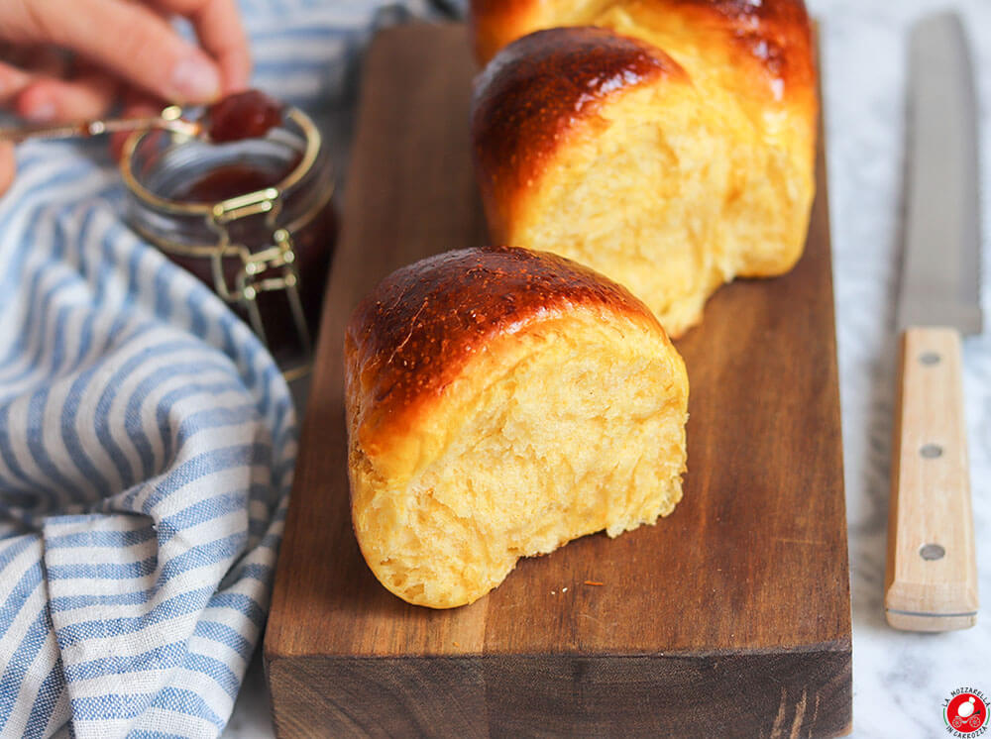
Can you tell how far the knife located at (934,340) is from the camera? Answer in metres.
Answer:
The knife located at (934,340) sits about 0.624m away.
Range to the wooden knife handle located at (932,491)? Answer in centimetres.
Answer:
57.7cm or so.
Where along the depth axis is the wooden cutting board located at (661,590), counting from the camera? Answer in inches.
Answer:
The wooden cutting board located at (661,590) sits about 21.6in away.
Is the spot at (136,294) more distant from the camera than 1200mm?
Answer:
No
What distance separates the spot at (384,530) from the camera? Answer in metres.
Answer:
Approximately 0.530m.
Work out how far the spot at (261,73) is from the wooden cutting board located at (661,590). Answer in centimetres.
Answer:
Approximately 34.1cm.
